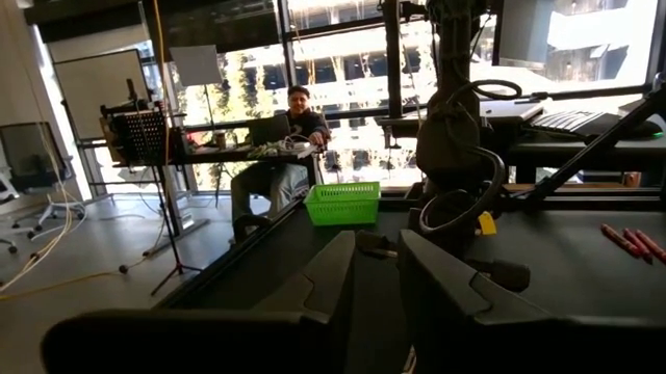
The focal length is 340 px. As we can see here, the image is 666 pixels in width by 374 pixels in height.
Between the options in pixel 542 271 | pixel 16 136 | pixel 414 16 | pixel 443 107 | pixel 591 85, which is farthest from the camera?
pixel 16 136

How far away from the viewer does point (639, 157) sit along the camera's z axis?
0.755 meters

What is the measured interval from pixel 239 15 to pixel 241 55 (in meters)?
0.366

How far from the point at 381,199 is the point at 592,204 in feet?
1.306

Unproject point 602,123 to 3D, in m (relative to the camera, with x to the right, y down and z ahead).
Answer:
(0.770, -0.195, 0.964)

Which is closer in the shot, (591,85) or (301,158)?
(301,158)

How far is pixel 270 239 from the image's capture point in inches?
25.21

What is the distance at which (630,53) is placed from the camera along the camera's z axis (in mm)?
2708

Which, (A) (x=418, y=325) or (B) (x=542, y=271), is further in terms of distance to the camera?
(B) (x=542, y=271)

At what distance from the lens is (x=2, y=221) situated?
3.353 m

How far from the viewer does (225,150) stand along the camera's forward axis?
2247 millimetres

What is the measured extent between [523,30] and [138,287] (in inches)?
97.42

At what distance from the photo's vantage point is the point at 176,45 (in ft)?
11.108

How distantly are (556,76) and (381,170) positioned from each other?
1709 millimetres

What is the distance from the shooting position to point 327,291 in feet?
0.221

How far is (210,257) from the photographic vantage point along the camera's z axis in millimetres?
2506

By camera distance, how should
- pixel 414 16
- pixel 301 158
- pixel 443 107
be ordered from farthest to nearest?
pixel 301 158
pixel 414 16
pixel 443 107

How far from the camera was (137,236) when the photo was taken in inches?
120.20

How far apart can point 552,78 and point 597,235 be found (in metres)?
2.942

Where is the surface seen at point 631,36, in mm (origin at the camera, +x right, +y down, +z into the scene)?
(2365, -1233, 2674)

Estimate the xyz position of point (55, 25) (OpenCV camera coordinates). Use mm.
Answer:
(-2923, -1724, 3476)

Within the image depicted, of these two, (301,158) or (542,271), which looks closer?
(542,271)

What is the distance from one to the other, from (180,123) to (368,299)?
227.1 cm
